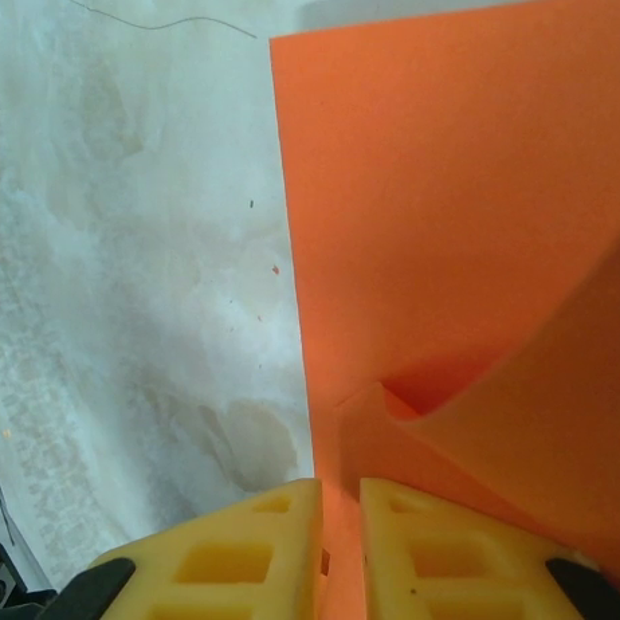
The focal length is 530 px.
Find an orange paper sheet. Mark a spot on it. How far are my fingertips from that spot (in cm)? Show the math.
Where the fingertips would meet: at (343, 503), depth: about 9.3 cm
Orange paper sheet: at (475, 153), depth: about 6.0 cm
Ahead = object depth - fingertip depth = 6.0 - 9.3 = -3.3 cm
Right of the fingertips: about 1.5 cm
Down from the fingertips: about -5.2 cm
Total distance = sqrt(ahead^2 + right^2 + down^2) = sqrt((-3.3)^2 + 1.5^2 + (-5.2)^2) = 6.3 cm
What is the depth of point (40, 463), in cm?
33.1
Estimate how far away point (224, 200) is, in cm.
10.3
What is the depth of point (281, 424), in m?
0.110
